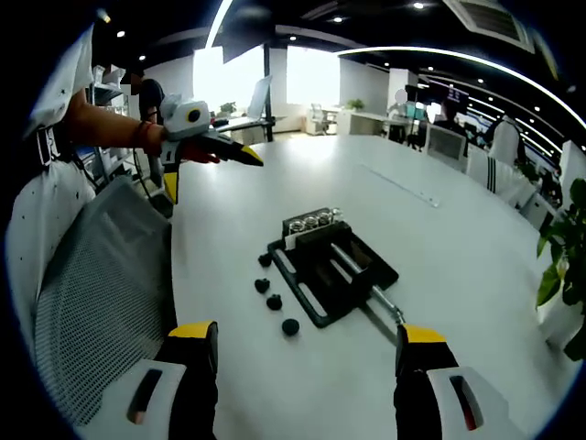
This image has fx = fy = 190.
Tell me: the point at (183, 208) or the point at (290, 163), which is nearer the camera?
The nearer one is the point at (183, 208).
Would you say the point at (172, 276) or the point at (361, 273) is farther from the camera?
The point at (172, 276), I'd say.
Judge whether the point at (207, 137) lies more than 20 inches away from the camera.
no
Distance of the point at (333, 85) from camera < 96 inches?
no
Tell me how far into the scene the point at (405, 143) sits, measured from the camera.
That's 142.6 inches.
